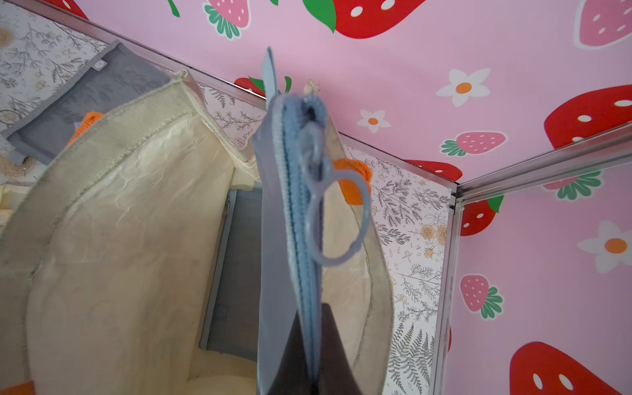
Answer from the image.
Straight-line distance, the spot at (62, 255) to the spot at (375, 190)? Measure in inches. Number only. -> 16.8
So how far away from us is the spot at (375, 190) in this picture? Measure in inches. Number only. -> 17.7
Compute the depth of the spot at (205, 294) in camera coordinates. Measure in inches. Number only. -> 13.3
